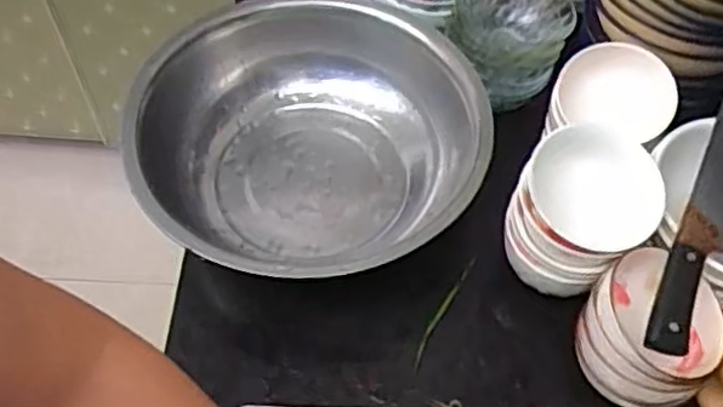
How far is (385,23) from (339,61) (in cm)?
6.2

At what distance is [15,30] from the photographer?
1.30 meters

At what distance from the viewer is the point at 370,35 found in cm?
78.5

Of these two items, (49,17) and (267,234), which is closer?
(267,234)

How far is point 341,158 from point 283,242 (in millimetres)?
116

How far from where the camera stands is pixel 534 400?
26.00 inches

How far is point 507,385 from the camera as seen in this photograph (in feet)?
2.19

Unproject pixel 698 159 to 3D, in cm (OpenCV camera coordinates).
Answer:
(30.2, -4.0, 67.4)

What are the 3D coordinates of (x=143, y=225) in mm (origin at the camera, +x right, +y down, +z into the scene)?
(-480, 49, 1676)

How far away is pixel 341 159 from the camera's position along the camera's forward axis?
80.7 centimetres

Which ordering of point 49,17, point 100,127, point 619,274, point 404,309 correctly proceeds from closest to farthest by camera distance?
point 619,274
point 404,309
point 49,17
point 100,127

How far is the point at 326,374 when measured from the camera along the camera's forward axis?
0.68 m

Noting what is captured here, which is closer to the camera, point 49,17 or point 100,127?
point 49,17

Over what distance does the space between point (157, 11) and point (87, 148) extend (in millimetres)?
504

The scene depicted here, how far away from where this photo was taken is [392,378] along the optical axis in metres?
0.68

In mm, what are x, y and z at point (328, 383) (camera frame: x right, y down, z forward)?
(-29, 159, 669)

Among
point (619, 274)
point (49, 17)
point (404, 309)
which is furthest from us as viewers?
point (49, 17)

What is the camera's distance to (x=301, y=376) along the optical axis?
663mm

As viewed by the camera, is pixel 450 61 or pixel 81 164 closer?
pixel 450 61

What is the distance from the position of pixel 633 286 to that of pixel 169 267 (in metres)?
1.24

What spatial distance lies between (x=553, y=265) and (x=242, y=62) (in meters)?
0.38

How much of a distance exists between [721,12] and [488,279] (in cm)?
33.1

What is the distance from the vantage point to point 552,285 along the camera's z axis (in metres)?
0.68
